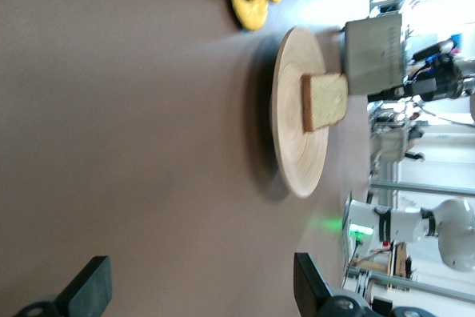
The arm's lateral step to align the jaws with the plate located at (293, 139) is 140 mm right.
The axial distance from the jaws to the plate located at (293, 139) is 417 mm.
